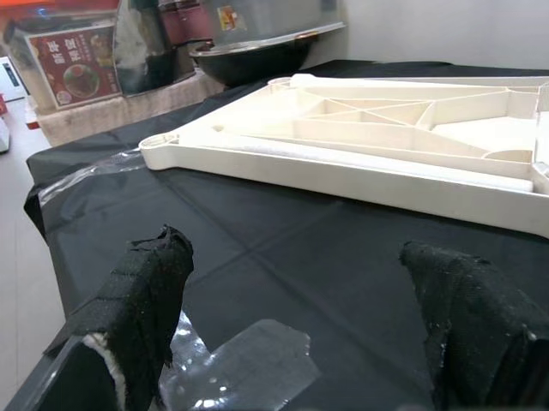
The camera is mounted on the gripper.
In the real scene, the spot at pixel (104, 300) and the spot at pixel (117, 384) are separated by 1.5 cm, point to point.
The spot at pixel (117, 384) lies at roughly 6.4 cm from the camera.
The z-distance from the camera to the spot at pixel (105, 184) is 47.0 cm.
